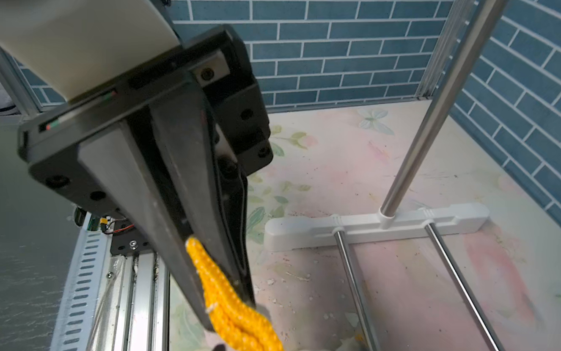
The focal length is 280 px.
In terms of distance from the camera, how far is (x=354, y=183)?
574 mm

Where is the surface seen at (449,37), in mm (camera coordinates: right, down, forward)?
(439, -333, 759)

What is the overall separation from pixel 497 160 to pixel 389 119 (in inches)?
10.46

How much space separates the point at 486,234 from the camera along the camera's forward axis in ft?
1.678

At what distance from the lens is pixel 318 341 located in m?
0.372

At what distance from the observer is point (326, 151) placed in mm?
636

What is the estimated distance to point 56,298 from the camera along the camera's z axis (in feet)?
1.259

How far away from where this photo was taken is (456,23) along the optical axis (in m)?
0.736

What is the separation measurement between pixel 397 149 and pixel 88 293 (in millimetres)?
636

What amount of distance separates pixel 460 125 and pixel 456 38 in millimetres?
208

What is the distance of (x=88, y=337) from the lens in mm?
355

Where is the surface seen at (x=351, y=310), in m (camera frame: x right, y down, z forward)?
(0.103, 0.182, 0.402)

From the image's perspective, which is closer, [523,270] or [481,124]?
[523,270]

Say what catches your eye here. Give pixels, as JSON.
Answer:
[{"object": "cuff", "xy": [266, 350]}]

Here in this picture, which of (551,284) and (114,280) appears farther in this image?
(551,284)

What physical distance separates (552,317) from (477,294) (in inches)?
4.19

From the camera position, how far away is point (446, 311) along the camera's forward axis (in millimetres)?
411

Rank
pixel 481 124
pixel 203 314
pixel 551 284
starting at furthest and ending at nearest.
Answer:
pixel 481 124, pixel 551 284, pixel 203 314
